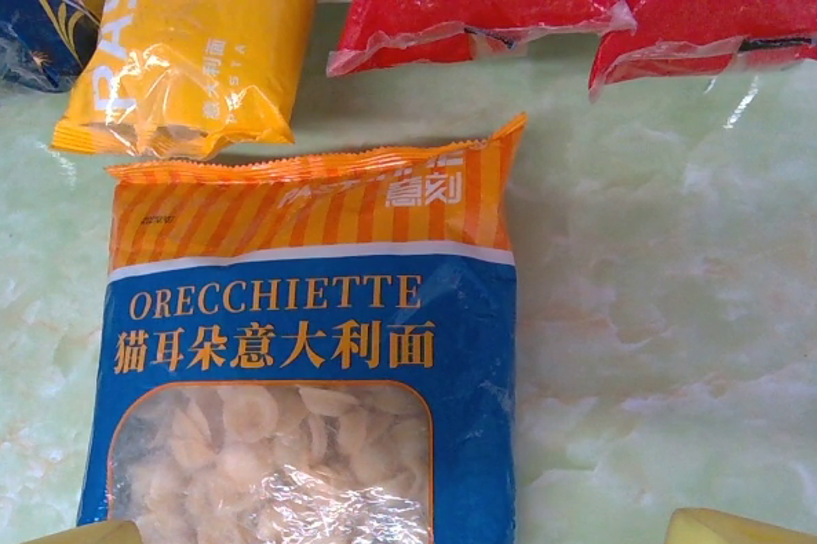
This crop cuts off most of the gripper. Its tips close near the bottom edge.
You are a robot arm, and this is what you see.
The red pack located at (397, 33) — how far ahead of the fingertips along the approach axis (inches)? 4.5 inches
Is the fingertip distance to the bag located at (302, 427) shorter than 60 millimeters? nope
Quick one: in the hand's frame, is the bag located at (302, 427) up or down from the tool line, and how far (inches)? down 1.4 inches
